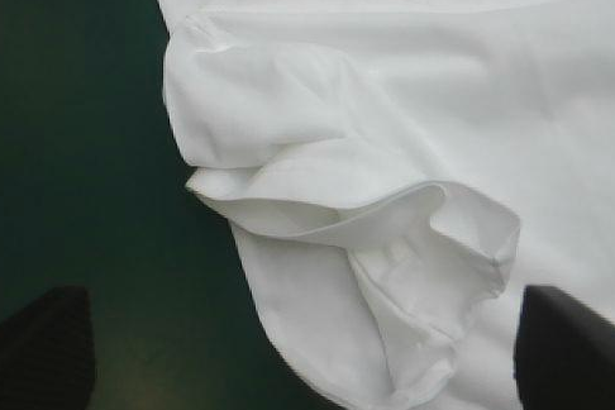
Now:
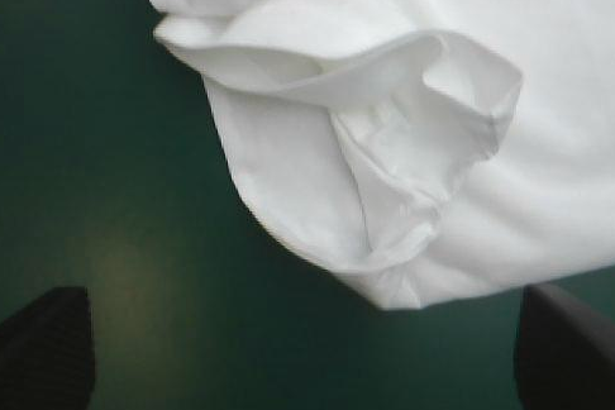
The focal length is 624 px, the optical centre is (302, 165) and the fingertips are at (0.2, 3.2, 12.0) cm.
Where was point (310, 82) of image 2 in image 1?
[329, 228]
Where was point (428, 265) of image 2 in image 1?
[449, 401]
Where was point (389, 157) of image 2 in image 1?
[404, 295]
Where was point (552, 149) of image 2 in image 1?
[556, 283]
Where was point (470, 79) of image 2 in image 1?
[473, 222]
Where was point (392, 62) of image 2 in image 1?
[401, 208]
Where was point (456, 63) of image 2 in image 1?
[459, 208]
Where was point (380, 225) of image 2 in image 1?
[400, 361]
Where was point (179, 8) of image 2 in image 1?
[208, 162]
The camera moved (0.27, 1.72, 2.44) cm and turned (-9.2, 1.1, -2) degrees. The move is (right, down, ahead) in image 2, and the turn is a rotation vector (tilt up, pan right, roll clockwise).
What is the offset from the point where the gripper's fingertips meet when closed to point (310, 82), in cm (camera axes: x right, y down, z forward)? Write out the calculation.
Same point in image 1: (329, 228)
Lens distortion: small
With the camera's turn undone = (329, 228) rotated by (9.2, -1.1, 2) degrees = (316, 128)
Shift in y = 128 - 82 = 46 px
Pixels from centre = 128 - 165 = -37 px
Depth = (focal length * move down - pixels from centre * move ahead) / shift = (624 * 1.72 - (-37) * 2.44) / 46 = (1073.28 - (-90.28)) / 46 = 1163.56 / 46 = 25.3 cm
Right of the camera = (x - centre x) * depth / focal length = (310 - 302) * 25.3 / 624 = 0.3 cm
Down from the camera = (y - centre y) * depth / focal length = (82 - 165) * 25.3 / 624 = -3.4 cm
From the fingertips = (right, down, depth) - fingertips = (0.3, -3.4, 25.3) - (0.2, 3.2, 12.0) = (0.1, -6.6, 13.3) cm
Between the fingers? no
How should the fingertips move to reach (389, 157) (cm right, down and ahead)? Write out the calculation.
Same point in image 1: (404, 295)
Lens distortion: small
With the camera's turn undone = (404, 295) rotated by (9.2, -1.1, 2) degrees = (387, 196)
Shift in y = 196 - 157 = 39 px
Pixels from centre = 196 - 165 = 31 px
Depth = (focal length * move down - pixels from centre * move ahead) / shift = (624 * 1.72 - 31 * 2.44) / 39 = (1073.28 - 75.64) / 39 = 997.64 / 39 = 25.6 cm
Right of the camera = (x - centre x) * depth / focal length = (389 - 302) * 25.6 / 624 = 3.6 cm
Down from the camera = (y - centre y) * depth / focal length = (157 - 165) * 25.6 / 624 = -0.3 cm
From the fingertips = (right, down, depth) - fingertips = (3.6, -0.3, 25.6) - (0.2, 3.2, 12.0) = (3.4, -3.5, 13.6) cm
Between the fingers? no
